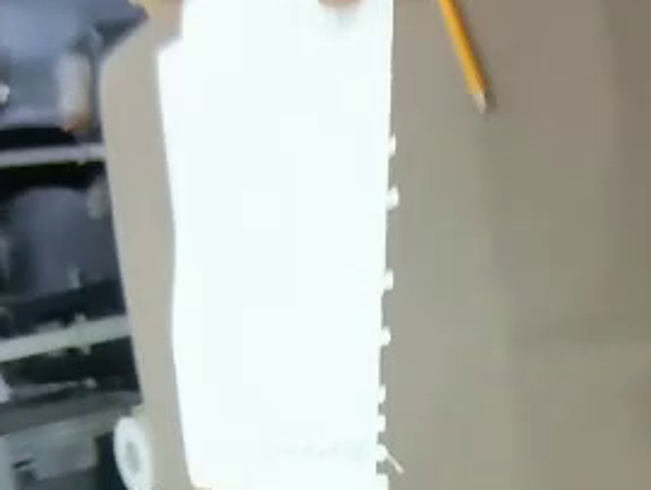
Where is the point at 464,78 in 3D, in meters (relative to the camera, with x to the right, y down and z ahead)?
(0.082, -0.102, 0.522)

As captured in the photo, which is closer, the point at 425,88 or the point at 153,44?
the point at 425,88

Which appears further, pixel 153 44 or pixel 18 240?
pixel 18 240

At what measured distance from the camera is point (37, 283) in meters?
3.976

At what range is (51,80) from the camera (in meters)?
3.496

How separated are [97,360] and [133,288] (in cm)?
248.5

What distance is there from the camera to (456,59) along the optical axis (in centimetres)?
52.5

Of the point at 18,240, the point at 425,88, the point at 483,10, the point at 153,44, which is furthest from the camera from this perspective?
the point at 18,240

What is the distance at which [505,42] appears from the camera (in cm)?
49.4

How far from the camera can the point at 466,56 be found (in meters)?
0.510

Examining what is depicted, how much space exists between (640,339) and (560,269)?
6.3cm

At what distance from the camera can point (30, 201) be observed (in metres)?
3.924

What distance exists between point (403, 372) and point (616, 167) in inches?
8.69

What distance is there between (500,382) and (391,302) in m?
0.107

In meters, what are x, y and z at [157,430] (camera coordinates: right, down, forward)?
(-0.185, 0.195, 0.920)

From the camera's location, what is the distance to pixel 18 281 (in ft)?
13.814

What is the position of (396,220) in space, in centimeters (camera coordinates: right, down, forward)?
(4.7, -1.6, 58.1)

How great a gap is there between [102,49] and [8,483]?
46.38 inches

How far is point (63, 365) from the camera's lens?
3.215 meters

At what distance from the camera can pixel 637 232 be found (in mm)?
433

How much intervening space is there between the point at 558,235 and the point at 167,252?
474 mm

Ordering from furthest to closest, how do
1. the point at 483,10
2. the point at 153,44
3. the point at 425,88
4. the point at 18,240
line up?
the point at 18,240 > the point at 153,44 > the point at 425,88 > the point at 483,10
